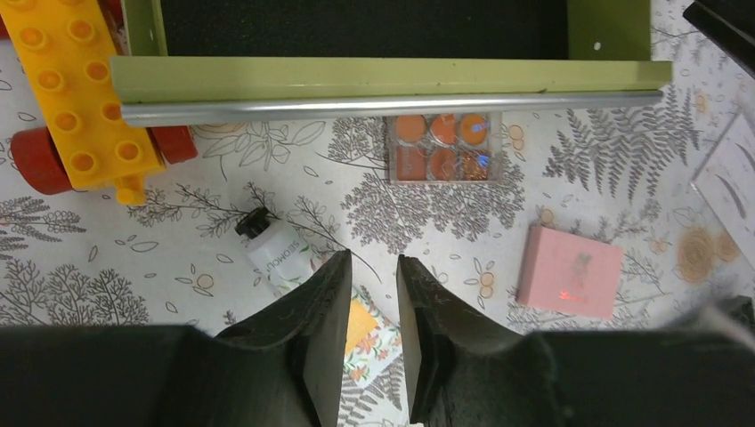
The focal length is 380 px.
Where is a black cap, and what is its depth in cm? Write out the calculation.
Pixel: (255, 222)
Endpoints: (243, 234), (267, 210)
Apparent size = sqrt((267 - 243)^2 + (234 - 210)^2) = 34 px
Real size ≈ 1.5 cm
Depth = focal length * real size / apparent size = 380 * 1.5 / 34 = 16.8 cm
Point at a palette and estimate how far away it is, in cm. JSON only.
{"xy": [444, 146], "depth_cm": 21.6}
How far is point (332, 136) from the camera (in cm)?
20.8
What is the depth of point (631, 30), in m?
0.198
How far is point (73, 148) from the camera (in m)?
0.146
